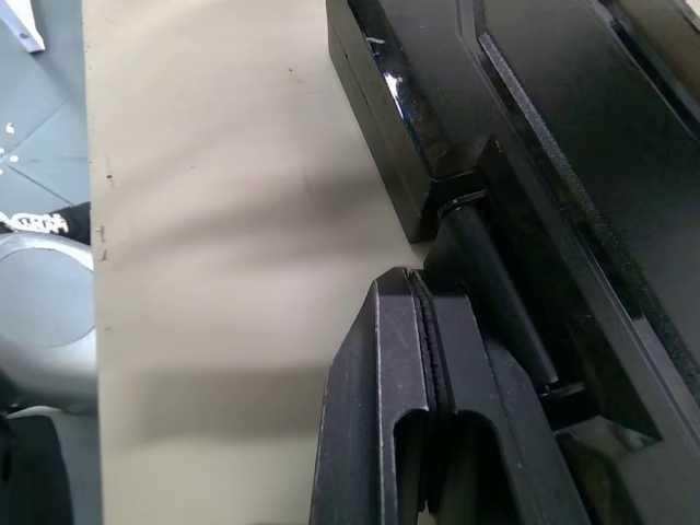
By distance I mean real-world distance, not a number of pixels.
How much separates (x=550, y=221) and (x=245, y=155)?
0.263ft

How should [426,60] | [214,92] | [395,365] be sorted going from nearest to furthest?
[395,365] → [426,60] → [214,92]

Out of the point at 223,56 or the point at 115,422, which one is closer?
the point at 115,422

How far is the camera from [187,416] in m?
0.088

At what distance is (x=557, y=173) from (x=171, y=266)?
86 mm

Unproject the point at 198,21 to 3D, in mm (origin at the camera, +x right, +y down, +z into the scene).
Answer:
(-49, -80, 143)

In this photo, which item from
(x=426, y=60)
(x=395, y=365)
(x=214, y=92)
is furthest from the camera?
(x=214, y=92)

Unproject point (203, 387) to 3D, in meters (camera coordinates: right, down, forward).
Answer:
(-0.030, 0.027, 0.091)

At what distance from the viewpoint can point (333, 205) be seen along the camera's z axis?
11.1 cm

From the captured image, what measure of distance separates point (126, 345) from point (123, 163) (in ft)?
0.173

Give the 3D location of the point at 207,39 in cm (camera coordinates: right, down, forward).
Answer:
(-4.4, -7.2, 13.9)

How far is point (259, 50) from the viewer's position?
0.136 m

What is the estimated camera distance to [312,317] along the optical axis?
0.097 meters

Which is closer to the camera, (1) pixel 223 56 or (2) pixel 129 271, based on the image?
(2) pixel 129 271

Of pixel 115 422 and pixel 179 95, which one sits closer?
pixel 115 422

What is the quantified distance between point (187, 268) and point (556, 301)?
0.080 m

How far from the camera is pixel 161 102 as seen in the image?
0.422ft

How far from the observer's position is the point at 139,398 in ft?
0.296

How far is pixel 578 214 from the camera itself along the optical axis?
72mm

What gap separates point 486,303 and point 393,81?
4.7cm

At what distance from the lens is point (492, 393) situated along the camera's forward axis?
6.2 centimetres

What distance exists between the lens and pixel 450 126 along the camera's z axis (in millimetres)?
81
